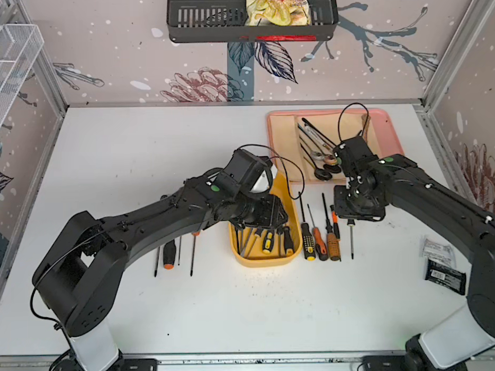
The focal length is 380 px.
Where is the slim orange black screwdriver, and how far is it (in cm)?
(319, 244), 91.2 cm
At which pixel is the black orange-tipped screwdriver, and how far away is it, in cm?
(170, 251), 89.5 cm
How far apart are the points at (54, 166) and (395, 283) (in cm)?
92.5
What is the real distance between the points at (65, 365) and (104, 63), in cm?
78.0
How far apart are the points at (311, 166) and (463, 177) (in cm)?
44.5
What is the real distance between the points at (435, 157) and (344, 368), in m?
0.637
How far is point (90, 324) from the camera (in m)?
0.473
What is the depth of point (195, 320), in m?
0.829
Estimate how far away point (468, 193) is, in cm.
107.4
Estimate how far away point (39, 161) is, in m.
1.151
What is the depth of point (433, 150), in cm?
112.1
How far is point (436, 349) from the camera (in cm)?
62.4
